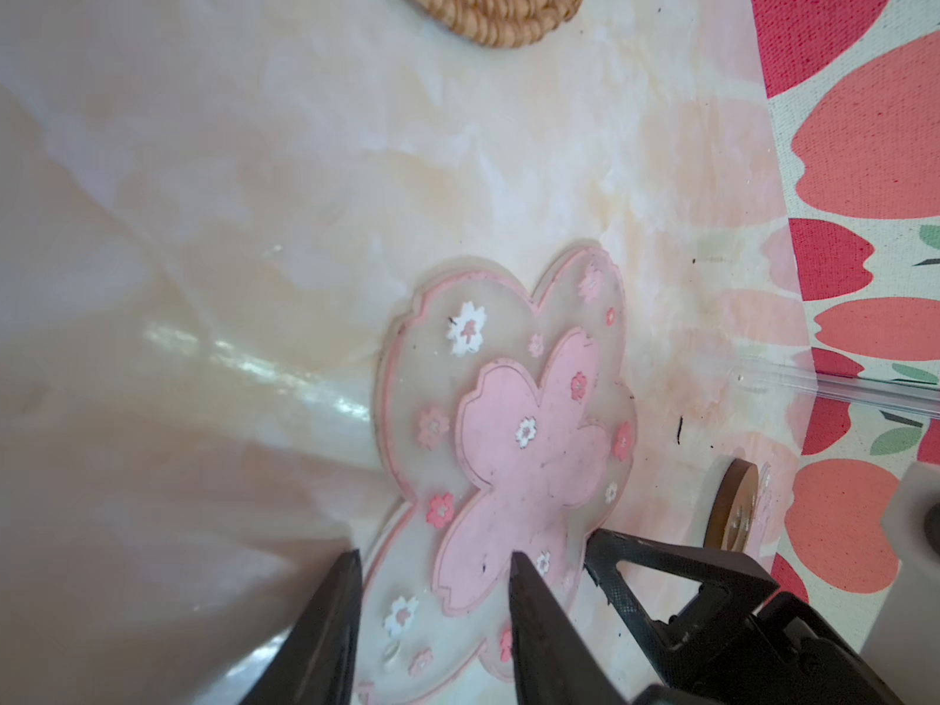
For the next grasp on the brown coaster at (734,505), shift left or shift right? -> Right
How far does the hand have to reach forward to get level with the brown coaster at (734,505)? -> 16.8 centimetres
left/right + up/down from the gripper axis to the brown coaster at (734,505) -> 24.2 centimetres to the right, 16.5 centimetres down
